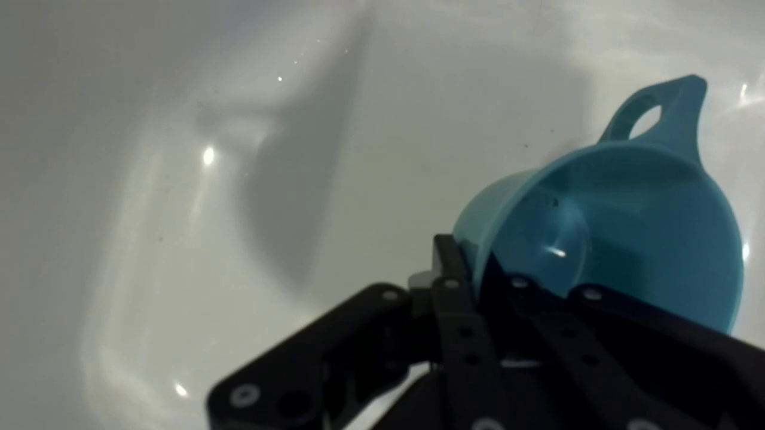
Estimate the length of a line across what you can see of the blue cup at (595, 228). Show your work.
Physical size ≈ 9.6 cm
Edges: (465, 257), (727, 200)
Size in the image = √((727 - 465)² + (257 - 200)²) = 268 px
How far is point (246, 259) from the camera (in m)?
0.265
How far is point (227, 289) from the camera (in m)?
0.266
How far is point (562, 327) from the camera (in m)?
0.099
